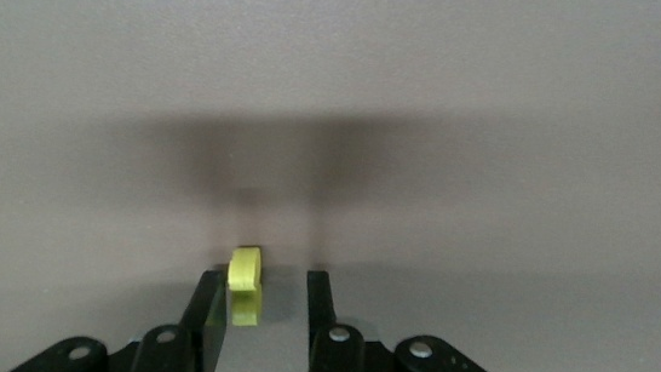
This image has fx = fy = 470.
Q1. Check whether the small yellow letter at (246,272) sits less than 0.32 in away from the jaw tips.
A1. no

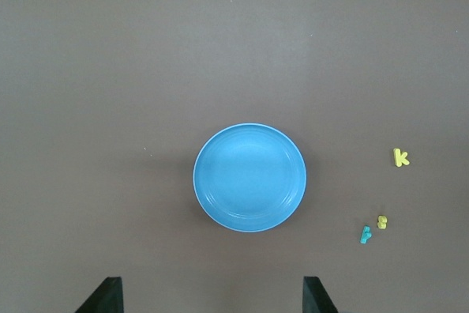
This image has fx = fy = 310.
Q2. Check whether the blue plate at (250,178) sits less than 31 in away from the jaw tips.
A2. yes

